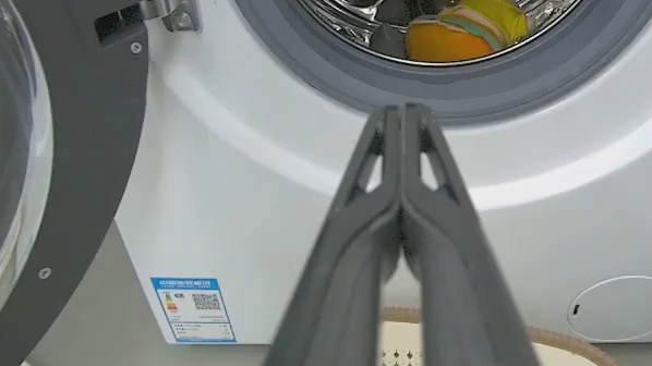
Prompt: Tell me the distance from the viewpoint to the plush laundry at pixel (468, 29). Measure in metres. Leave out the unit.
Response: 0.594

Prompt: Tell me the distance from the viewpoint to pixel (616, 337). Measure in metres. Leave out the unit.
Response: 0.580

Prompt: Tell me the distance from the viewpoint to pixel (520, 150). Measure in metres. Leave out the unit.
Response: 0.452

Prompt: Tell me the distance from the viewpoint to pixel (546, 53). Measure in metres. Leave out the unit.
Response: 0.424

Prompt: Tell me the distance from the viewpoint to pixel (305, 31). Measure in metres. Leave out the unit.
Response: 0.434

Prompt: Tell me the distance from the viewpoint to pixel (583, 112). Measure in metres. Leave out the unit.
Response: 0.420

